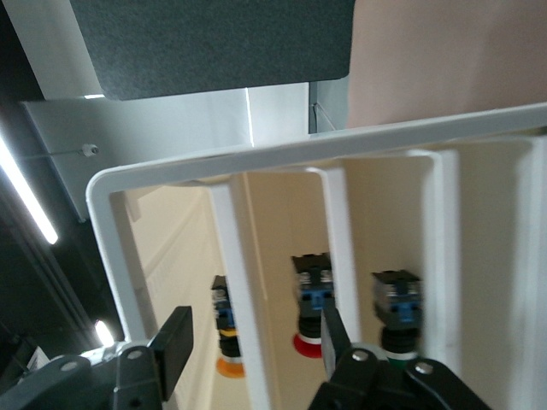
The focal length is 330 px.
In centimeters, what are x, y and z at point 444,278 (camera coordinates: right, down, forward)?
(11.0, 4.6, 21.5)

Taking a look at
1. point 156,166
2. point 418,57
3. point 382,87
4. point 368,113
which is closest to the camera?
point 156,166

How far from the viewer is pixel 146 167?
17.8 cm

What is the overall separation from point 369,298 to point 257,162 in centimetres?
16.8

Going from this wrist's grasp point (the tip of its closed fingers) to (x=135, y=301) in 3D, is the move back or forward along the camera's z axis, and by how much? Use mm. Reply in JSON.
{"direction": "forward", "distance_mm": 29}

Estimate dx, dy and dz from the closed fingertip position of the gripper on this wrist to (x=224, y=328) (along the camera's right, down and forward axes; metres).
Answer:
(-0.032, 0.035, 0.103)

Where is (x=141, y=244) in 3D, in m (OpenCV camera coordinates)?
(-0.086, 0.023, 0.210)

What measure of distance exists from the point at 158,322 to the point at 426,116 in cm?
35.0

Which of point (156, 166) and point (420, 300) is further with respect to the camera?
point (420, 300)

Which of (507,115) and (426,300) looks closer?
(507,115)

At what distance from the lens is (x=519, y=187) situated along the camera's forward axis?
0.734 feet

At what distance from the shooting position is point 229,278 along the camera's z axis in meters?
0.201

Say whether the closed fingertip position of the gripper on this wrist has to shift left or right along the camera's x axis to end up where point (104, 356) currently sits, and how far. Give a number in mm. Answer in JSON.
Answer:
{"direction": "left", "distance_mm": 64}

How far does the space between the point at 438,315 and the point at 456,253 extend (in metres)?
0.052

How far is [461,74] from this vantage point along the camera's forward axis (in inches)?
12.32

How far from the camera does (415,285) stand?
25.7 centimetres

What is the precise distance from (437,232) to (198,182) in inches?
6.05

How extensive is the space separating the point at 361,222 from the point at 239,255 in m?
0.113

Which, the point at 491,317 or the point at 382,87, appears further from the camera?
the point at 382,87

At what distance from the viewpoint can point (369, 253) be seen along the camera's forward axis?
0.274 meters

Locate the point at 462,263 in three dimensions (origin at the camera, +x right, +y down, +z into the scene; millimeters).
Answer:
(138, 41, 244)

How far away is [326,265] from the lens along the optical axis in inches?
9.98

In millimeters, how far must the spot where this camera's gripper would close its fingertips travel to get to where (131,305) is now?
80

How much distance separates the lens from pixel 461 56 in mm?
309

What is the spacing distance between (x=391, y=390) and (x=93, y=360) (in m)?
0.119

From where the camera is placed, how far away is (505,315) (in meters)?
0.251

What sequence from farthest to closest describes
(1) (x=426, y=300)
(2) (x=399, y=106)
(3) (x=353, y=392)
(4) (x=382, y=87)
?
(4) (x=382, y=87), (2) (x=399, y=106), (1) (x=426, y=300), (3) (x=353, y=392)
